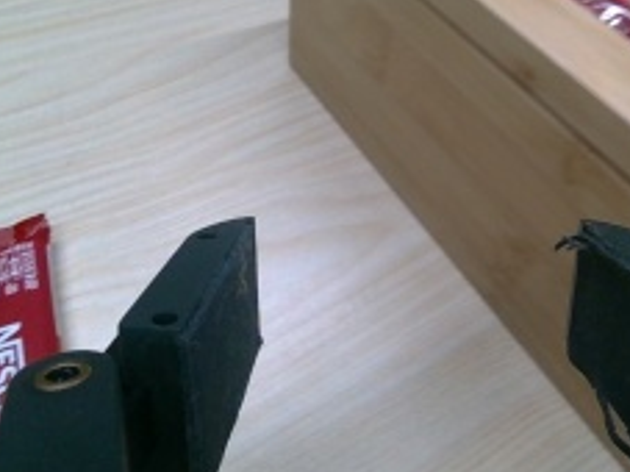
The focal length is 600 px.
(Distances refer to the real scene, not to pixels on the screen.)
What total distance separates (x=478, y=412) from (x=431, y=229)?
6.5cm

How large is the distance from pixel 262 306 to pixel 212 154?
0.231 ft

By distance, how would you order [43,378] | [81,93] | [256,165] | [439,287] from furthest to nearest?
[81,93] > [256,165] > [439,287] > [43,378]

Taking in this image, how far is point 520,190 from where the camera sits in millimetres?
158

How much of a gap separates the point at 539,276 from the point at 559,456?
0.166 feet

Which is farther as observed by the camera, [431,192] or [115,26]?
[115,26]

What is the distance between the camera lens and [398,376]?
0.176 metres

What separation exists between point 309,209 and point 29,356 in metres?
0.098

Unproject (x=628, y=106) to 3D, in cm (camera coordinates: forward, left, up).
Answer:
(12.2, -6.6, 2.7)

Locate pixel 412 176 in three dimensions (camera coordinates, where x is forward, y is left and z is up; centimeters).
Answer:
(20.6, -3.4, 2.1)

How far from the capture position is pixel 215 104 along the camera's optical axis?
24.9cm

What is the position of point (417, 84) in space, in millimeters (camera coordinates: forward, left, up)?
(183, -32, 47)

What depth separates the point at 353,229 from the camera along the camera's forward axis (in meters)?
0.210

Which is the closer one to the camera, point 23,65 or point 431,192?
point 431,192

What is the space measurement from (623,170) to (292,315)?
0.104 metres

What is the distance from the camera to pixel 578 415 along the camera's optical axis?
16.9 cm

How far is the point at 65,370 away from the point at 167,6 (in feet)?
0.842

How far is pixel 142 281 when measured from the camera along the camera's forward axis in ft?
0.640

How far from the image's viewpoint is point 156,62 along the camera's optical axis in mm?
264

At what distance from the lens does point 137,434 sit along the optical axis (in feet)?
0.242

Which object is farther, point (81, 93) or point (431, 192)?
point (81, 93)

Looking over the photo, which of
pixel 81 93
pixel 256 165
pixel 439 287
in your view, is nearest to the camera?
pixel 439 287

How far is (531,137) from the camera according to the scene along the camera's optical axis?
14.7 centimetres
